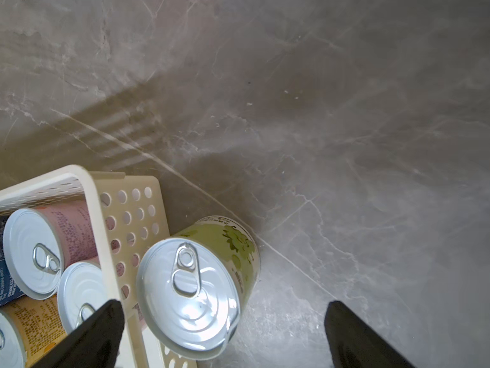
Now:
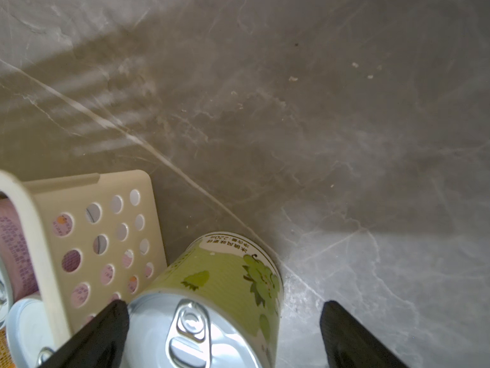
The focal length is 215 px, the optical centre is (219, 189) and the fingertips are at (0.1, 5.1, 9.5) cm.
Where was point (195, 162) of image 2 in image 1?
[190, 166]
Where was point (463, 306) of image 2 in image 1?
[386, 251]
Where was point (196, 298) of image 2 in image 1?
[188, 241]
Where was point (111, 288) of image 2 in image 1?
[133, 249]
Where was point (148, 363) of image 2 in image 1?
[159, 298]
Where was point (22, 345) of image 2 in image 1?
[67, 305]
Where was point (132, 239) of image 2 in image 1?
[147, 221]
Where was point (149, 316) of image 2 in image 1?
[159, 262]
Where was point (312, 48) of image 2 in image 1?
[259, 84]
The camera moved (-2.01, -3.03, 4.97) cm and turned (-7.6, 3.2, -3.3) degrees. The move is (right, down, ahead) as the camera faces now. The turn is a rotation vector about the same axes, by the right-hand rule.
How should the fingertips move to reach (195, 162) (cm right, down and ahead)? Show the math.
In image 1: (190, 166)
Lens distortion: small
Corrected for the turn = (190, 166) rotated by (7.6, -3.2, 3.3) degrees = (179, 134)
Disparity in y = 134 - 162 = -28 px
Pixels from centre = 134 - 189 = -55 px
Depth = (focal length * move down - pixels from centre * move ahead) / disparity = (215 * (-3.03) - (-55) * 4.97) / (-28) = (-651.45 - (-273.35)) / (-28) = -378.1 / (-28) = 13.5 cm
Right of the camera = (x - centre x) * depth / focal length = (195 - 219) * 13.5 / 215 = -1.5 cm
Down from the camera = (y - centre y) * depth / focal length = (162 - 189) * 13.5 / 215 = -1.7 cm
From the fingertips = (right, down, depth) - fingertips = (-1.5, -1.7, 13.5) - (0.1, 5.1, 9.5) = (-1.6, -6.8, 4.0) cm
Would closing now pinch that exact spot? no
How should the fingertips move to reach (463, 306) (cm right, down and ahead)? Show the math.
In image 1: (386, 251)
Lens distortion: small
Corrected for the turn = (386, 251) rotated by (7.6, -3.2, 3.3) degrees = (360, 228)
Disparity in x = 360 - 463 = -103 px
Pixels from centre = 360 - 219 = 141 px
Depth = (focal length * move right - pixels from centre * move ahead) / disparity = (215 * (-2.01) - 141 * 4.97) / (-103) = (-432.15 - 700.77) / (-103) = -1132.92 / (-103) = 11.0 cm
Right of the camera: about 12.5 cm
Down from the camera: about 5.6 cm
From the fingertips = (right, down, depth) - fingertips = (12.5, 5.6, 11.0) - (0.1, 5.1, 9.5) = (12.4, 0.5, 1.5) cm
Would closing now pinch that exact spot? no
